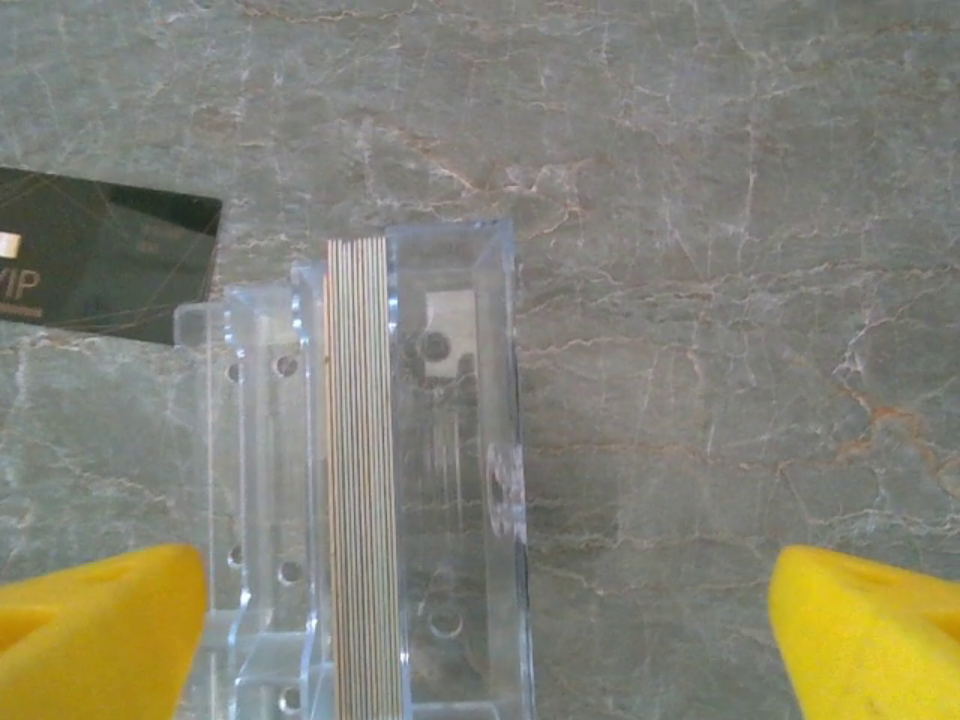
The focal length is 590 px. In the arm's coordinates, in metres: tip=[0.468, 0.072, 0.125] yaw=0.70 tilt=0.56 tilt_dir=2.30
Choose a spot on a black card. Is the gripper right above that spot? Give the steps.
Black card: at (101, 258)
Spot straight below the gripper: (492, 493)
Offset right in the picture ~ -0.137 m
Offset up in the picture ~ 0.080 m
Picture right, in the arm's axes = (cos(yaw), sin(yaw)) = (cos(0.70), sin(0.70)) = (0.765, 0.644)
Picture up, in the arm's axes = (-sin(yaw), cos(yaw)) = (-0.644, 0.765)
Move = offset right * picture right + offset up * picture up = -0.137 * (0.765, 0.644) + 0.080 * (-0.644, 0.765) = (-0.156, -0.027) m
Goal = tip + move = (0.468, 0.072) + (-0.156, -0.027) = (0.312, 0.045) m
Length of the move = sqrt((-0.156)**2 + (-0.027)**2) = 0.158 m
Lined up (within 0.02 m)? 0.158 >= 0.02, so no
